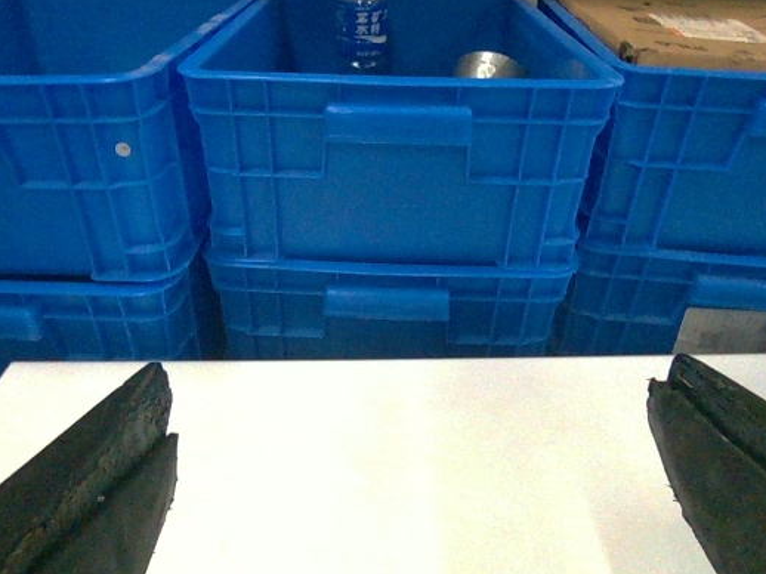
Projected onto the approach axis, the distance from the fingertips to the blue box @ <417, 164> comes to 33 cm.
